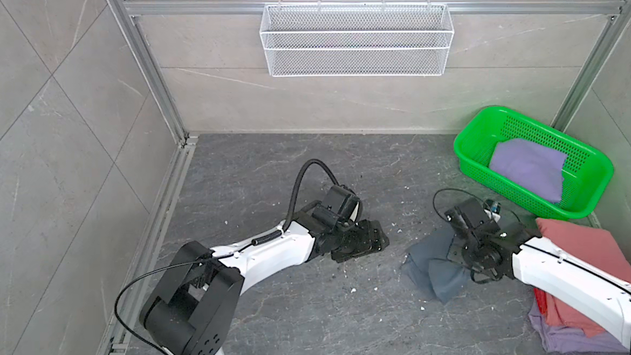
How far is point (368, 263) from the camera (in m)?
0.95
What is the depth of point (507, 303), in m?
0.89
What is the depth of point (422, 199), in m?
1.07
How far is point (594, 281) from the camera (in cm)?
50.4
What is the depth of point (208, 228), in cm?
102.4
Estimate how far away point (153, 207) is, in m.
1.11
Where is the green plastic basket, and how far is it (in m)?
(588, 170), 1.071 m
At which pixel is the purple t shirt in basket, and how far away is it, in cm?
(536, 170), 110.7 cm
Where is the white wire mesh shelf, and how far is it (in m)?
(292, 46), 0.952 m
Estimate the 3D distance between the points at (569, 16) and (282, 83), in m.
0.76
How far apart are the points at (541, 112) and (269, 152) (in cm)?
83.8
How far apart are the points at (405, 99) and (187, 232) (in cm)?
71.1
